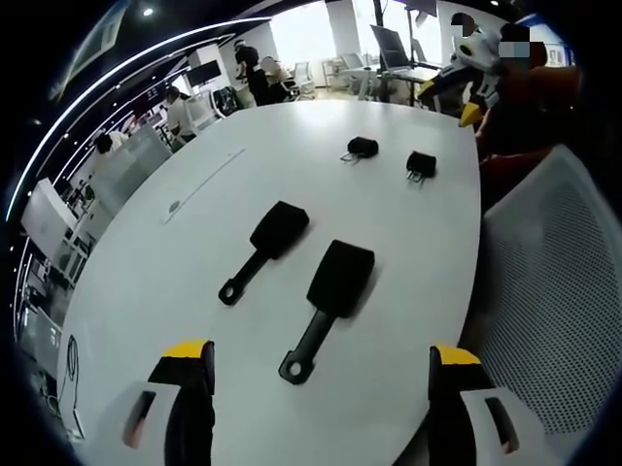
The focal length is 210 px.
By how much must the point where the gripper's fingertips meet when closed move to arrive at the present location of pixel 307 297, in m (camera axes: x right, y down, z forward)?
(-0.015, -0.005, 0.093)

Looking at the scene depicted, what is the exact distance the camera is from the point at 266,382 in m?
0.176

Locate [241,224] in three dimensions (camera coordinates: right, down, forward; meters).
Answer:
(-0.125, -0.034, 0.314)

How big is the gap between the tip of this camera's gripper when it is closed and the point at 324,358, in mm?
88

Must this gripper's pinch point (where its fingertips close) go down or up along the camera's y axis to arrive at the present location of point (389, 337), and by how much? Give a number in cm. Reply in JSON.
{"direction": "down", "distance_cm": 3.4}

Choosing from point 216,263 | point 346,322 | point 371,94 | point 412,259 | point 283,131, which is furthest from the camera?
point 371,94

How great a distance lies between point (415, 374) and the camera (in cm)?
15.6

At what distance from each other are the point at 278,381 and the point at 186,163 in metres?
0.708

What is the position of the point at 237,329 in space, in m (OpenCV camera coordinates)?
(-0.097, 0.100, 0.216)

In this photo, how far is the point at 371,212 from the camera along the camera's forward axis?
279 mm

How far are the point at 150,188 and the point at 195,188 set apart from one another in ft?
1.138

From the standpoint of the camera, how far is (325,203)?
0.306 metres

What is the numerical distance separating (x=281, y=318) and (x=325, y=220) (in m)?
0.144

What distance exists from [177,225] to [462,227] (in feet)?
1.685

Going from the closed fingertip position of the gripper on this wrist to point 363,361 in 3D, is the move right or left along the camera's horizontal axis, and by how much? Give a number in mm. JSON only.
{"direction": "right", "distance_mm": 41}

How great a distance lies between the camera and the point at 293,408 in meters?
0.157

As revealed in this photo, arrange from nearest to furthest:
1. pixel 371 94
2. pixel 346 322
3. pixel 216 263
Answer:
pixel 346 322 → pixel 216 263 → pixel 371 94

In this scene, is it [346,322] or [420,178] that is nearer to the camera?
[346,322]

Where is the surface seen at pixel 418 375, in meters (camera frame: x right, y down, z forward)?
(0.097, 0.127, 0.154)

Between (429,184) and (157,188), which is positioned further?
(157,188)

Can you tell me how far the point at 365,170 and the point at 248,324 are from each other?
30.3 cm

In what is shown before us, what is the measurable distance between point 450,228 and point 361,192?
0.475 ft

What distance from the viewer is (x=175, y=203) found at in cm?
41.4

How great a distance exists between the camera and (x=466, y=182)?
28.4 cm

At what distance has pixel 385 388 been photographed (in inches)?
6.09

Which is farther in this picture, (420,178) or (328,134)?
(328,134)

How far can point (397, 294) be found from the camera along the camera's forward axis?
0.681 ft
